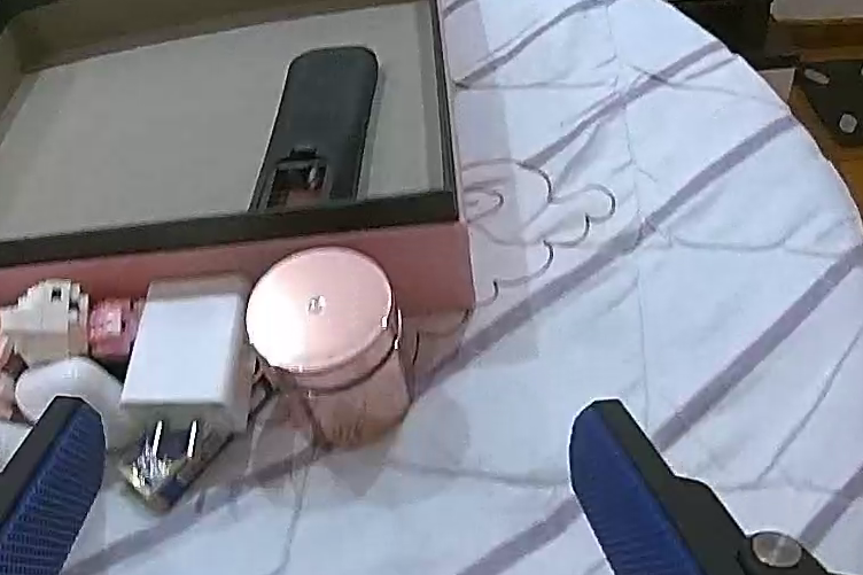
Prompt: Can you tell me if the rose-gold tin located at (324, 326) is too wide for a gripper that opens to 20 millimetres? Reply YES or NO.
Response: YES

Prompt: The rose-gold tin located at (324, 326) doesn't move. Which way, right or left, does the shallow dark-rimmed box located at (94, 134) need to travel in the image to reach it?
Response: right

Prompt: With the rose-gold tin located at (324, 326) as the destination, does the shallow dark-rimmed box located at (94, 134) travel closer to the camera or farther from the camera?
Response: closer

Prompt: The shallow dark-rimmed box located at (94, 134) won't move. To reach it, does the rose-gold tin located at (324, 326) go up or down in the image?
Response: up

